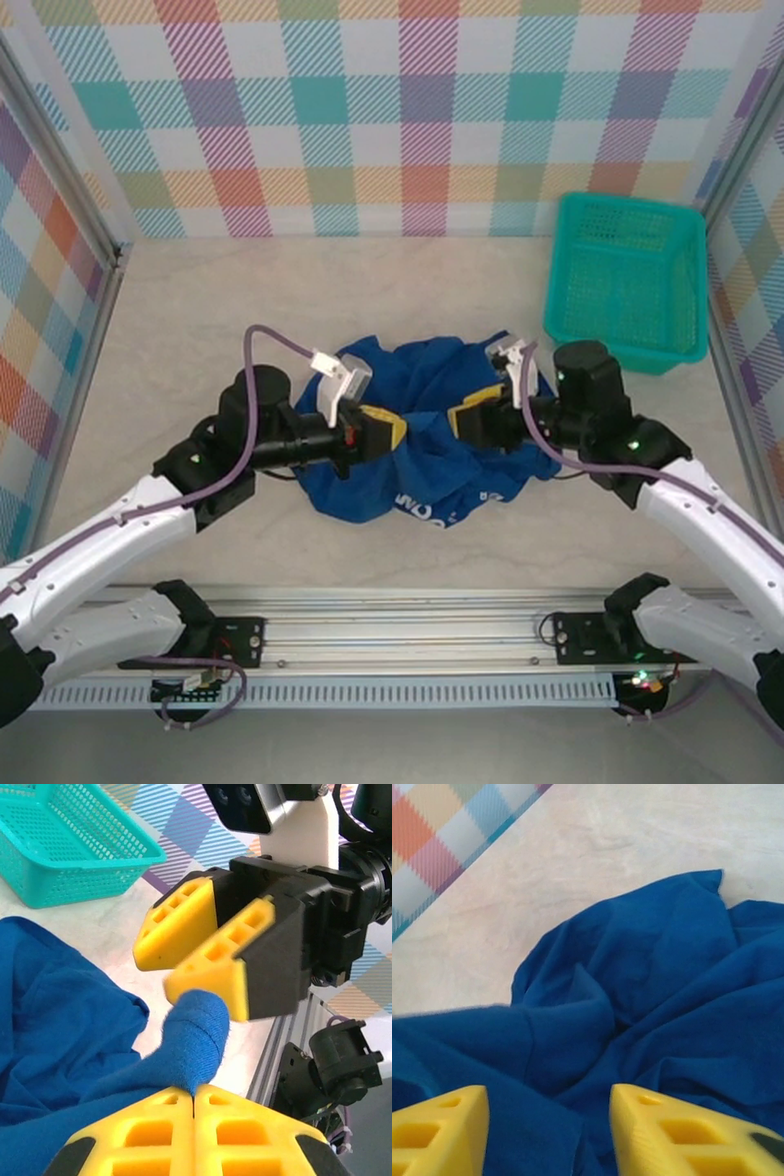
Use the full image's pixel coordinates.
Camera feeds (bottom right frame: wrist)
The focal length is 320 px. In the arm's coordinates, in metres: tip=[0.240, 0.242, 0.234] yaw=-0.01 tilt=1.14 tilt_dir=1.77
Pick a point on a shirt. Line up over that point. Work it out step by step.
Shirt: pixel (678, 988)
Spot straight below the gripper: (663, 1172)
Error right in the image ≈ 0.050 m
Error up in the image ≈ 0.141 m
Image right, in the arm's axes = (cos(yaw), sin(yaw)) = (cos(-0.01), sin(-0.01)) = (1.000, -0.010)
Image up, in the arm's axes = (-sin(yaw), cos(yaw)) = (0.010, 1.000)
Move = error right * image right + error up * image up = 0.050 * (1.000, -0.010) + 0.141 * (0.010, 1.000) = (0.051, 0.140) m
Goal = tip + move = (0.240, 0.242) + (0.051, 0.140) = (0.291, 0.382) m
Distance to move = sqrt(0.051^2 + 0.140^2) = 0.149 m
Lined up already (within 0.02 m)? 0.149 >= 0.02, so no
